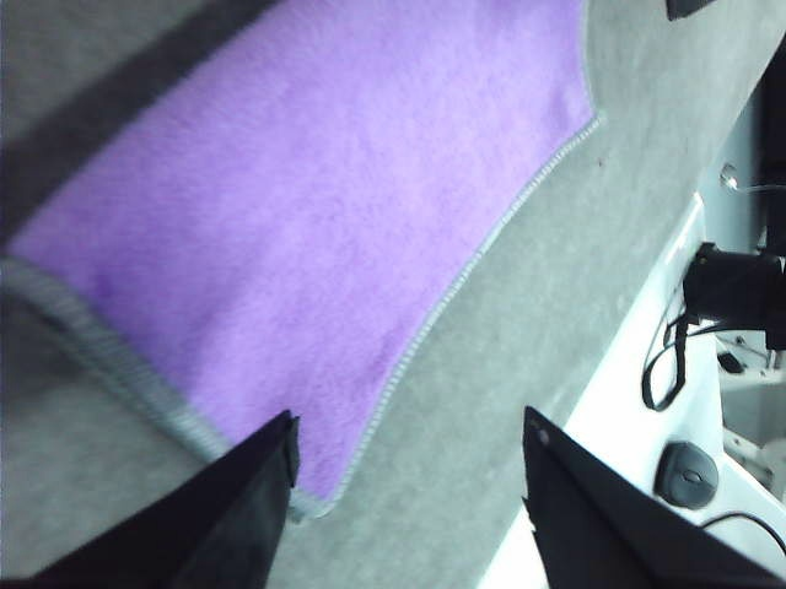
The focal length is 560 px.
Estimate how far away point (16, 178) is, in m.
0.117
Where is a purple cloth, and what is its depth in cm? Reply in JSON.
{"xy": [272, 232], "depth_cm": 15.0}
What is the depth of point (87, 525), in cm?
14.2
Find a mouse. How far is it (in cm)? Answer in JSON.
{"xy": [685, 479], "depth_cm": 50.8}
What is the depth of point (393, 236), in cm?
19.2
